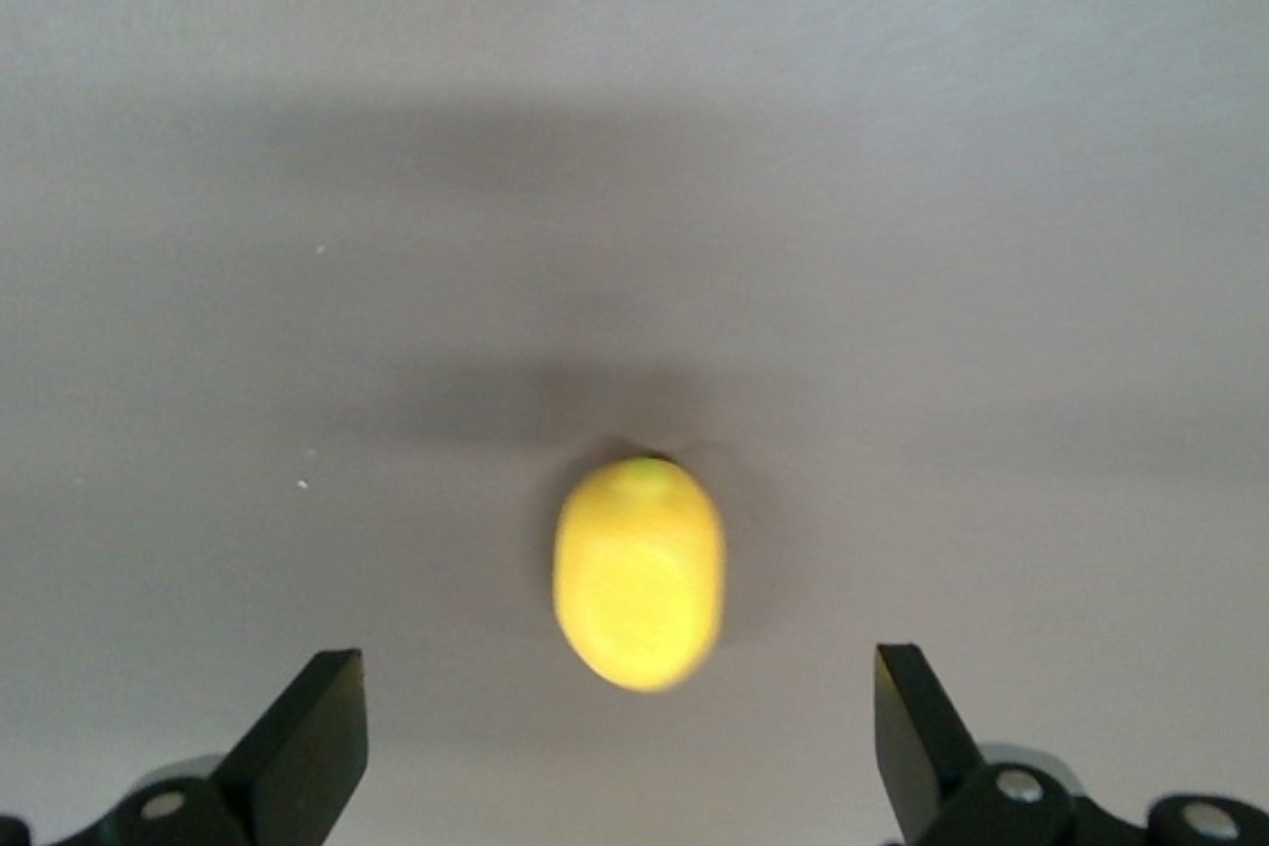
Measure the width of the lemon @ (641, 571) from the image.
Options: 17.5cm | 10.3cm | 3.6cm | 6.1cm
6.1cm
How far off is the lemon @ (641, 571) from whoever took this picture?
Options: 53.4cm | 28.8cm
28.8cm
